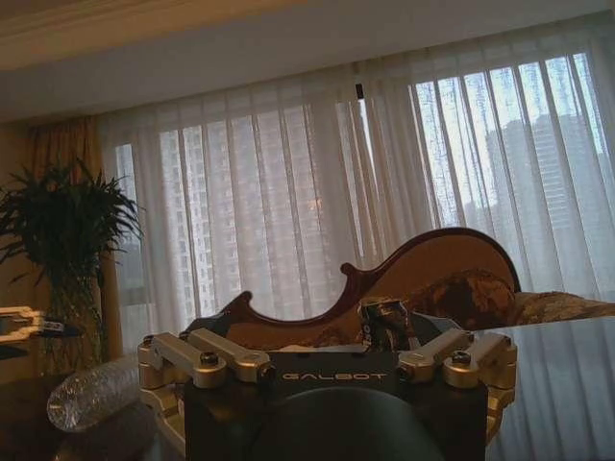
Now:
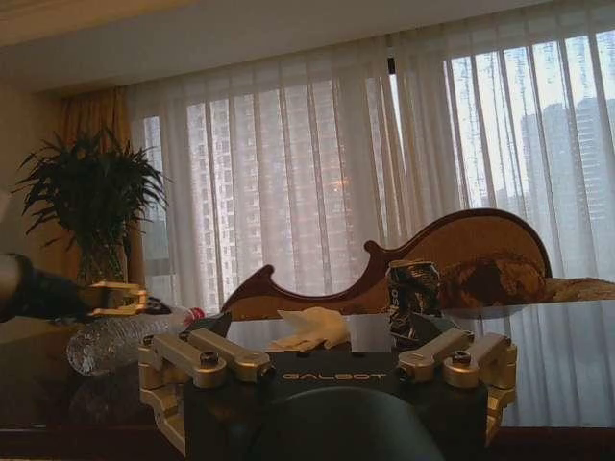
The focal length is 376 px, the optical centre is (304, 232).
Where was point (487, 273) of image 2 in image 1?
[460, 291]
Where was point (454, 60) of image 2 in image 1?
[418, 86]
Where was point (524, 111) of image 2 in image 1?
[486, 133]
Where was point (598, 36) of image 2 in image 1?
[547, 62]
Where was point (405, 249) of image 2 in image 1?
[381, 269]
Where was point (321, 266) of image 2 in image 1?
[299, 286]
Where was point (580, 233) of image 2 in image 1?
[545, 247]
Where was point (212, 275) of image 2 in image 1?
[190, 299]
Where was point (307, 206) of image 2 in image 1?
[284, 230]
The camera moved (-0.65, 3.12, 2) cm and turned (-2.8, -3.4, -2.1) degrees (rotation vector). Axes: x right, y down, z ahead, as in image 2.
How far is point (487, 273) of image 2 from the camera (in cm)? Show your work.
In image 1: (460, 291)
Lens distortion: small
Without the rotation = (460, 291) rotated by (2.8, 3.4, 2.1) degrees = (484, 280)
Shift in y = 280 - 273 = 7 px, too small to triangulate
Depth by eye ≈ 153.0 cm
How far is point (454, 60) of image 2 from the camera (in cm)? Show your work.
In image 1: (418, 86)
Lens distortion: small
Without the rotation = (418, 86) rotated by (2.8, 3.4, 2.1) degrees = (451, 66)
Shift in y = 66 - 60 = 6 px, too small to triangulate
Depth by eye ≈ 249.4 cm
